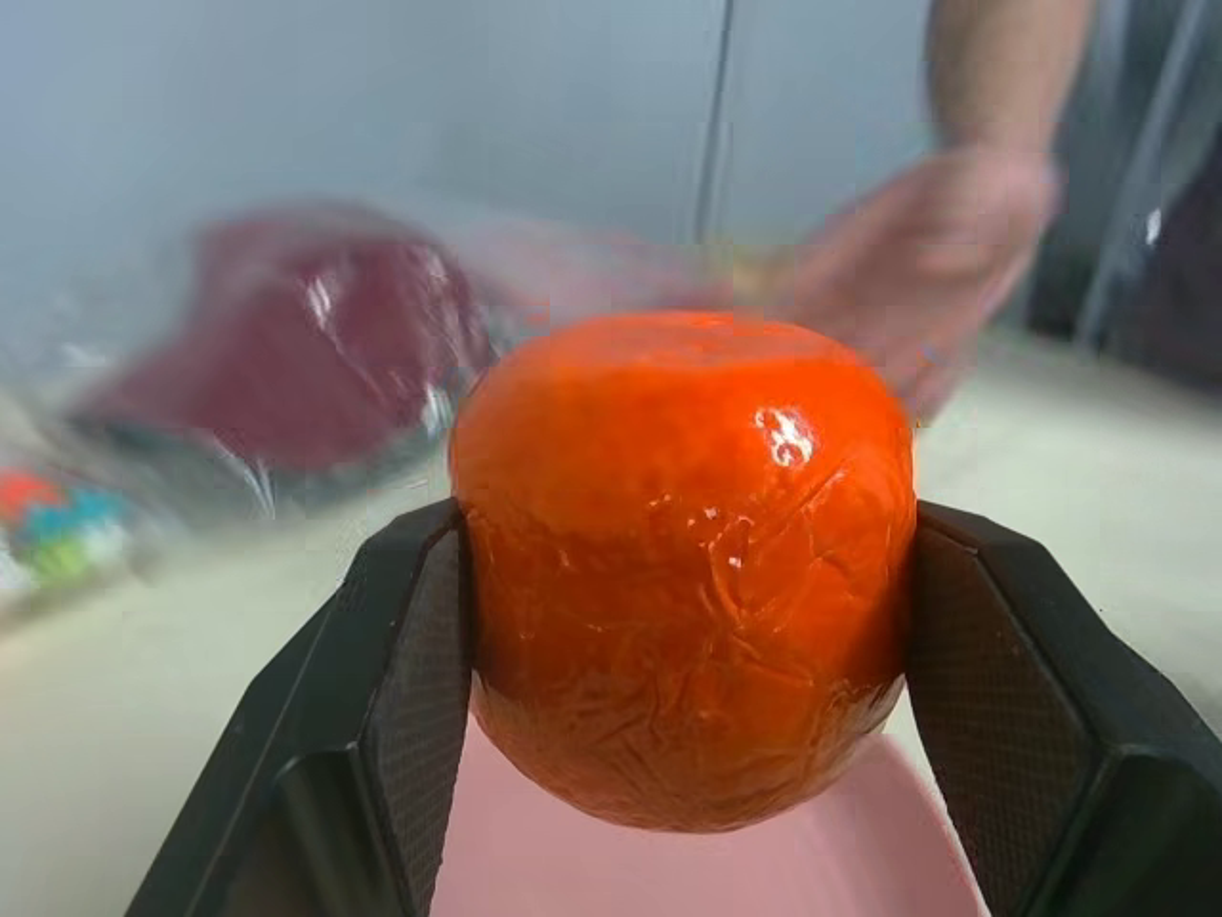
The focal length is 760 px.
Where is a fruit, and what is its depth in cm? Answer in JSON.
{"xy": [684, 564], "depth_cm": 7.5}
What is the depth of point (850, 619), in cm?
8.1
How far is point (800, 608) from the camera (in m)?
0.08
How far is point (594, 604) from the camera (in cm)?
7.8
